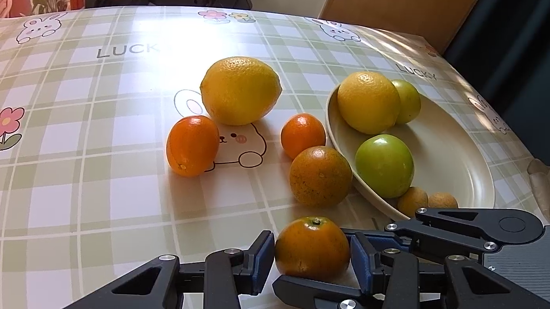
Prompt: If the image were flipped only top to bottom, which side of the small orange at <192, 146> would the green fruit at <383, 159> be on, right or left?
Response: Right.

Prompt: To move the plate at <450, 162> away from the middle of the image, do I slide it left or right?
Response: Right.

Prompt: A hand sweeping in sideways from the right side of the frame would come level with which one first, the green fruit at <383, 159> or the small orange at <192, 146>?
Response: The green fruit.

